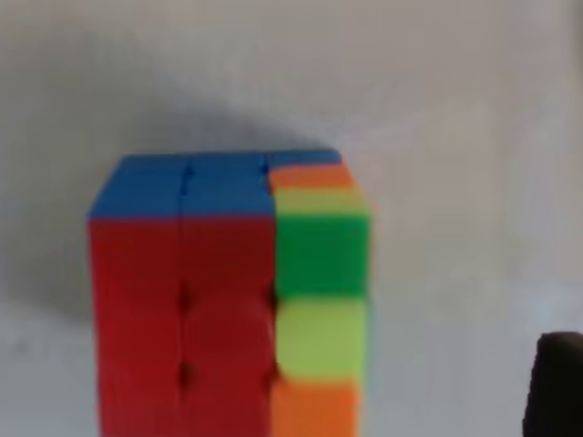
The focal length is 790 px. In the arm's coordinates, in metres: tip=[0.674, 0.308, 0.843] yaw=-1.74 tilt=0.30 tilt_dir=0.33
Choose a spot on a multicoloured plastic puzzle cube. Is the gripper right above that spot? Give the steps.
Multicoloured plastic puzzle cube: at (231, 256)
Spot straight below the gripper: (221, 335)
Offset right in the picture ≈ 0.002 m
Offset up in the picture ≈ 0.016 m
Picture right, in the arm's axes = (cos(yaw), sin(yaw)) = (cos(-1.74), sin(-1.74)) = (-0.168, -0.986)
Picture up, in the arm's axes = (-sin(yaw), cos(yaw)) = (0.986, -0.168)
Move = offset right * picture right + offset up * picture up = 0.002 * (-0.168, -0.986) + 0.016 * (0.986, -0.168) = (0.015, -0.005) m
New position = tip + move = (0.674, 0.308) + (0.015, -0.005) = (0.689, 0.303) m
Length of the move = sqrt(0.015^2 + (-0.005)^2) = 0.016 m
Lined up (within 0.02 m)? 0.016 < 0.02, so yes
